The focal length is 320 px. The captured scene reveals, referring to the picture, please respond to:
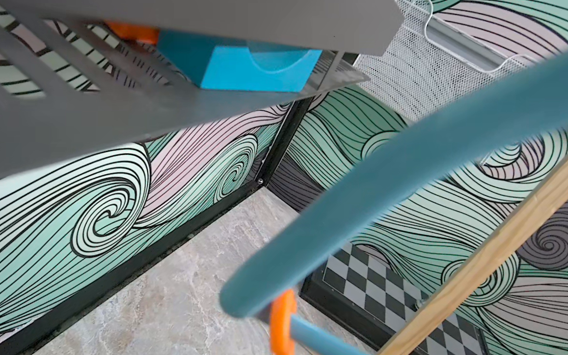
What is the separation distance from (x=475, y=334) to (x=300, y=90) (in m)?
0.69

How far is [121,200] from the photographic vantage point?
377 millimetres

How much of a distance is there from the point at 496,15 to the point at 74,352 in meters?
0.79

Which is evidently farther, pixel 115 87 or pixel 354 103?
pixel 354 103

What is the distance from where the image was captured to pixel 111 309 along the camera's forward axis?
0.37m

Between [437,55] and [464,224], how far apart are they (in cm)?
33.2

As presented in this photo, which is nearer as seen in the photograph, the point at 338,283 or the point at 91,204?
the point at 91,204

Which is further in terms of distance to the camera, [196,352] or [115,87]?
[196,352]

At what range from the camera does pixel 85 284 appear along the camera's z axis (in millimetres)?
388

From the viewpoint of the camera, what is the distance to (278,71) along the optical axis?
14.4cm

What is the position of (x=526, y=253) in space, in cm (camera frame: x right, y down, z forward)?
(47.6, 14.6, 69.6)

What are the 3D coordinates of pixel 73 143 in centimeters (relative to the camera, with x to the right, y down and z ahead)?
(-4.2, -0.6, 6.0)

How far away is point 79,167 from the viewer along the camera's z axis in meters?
0.29

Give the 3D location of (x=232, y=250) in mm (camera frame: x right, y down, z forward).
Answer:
(-95, 124, 561)

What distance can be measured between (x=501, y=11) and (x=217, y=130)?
1.705 ft

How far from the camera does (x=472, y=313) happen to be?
760 millimetres

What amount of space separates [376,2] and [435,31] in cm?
46.7

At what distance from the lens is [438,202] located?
731 mm

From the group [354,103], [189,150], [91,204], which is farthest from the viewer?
[354,103]

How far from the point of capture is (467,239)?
0.73 meters

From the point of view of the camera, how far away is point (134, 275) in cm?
43.4

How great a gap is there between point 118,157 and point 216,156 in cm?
23.3

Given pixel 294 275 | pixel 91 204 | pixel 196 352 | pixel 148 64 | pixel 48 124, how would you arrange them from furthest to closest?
1. pixel 196 352
2. pixel 91 204
3. pixel 148 64
4. pixel 294 275
5. pixel 48 124
